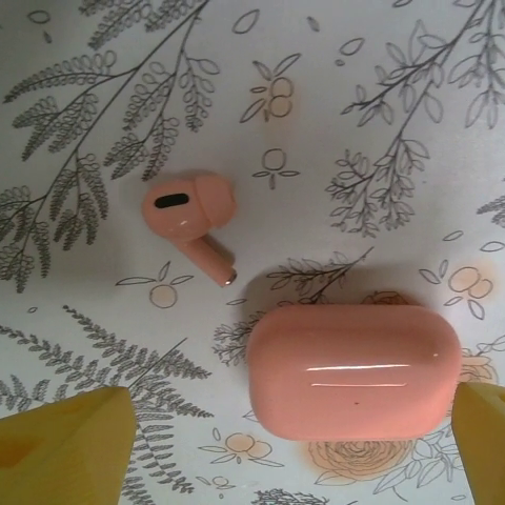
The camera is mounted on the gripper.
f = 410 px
[INFO] the salmon-pink plastic charging case estimated length: 2.2 inches
[INFO] the salmon-pink plastic charging case depth value: 4.2 inches
[INFO] depth to the seated earbud: 3.7 inches
[INFO] 3D distance between the seated earbud at (180, 209) and the salmon-pink plastic charging case at (341, 372): 2.3 inches
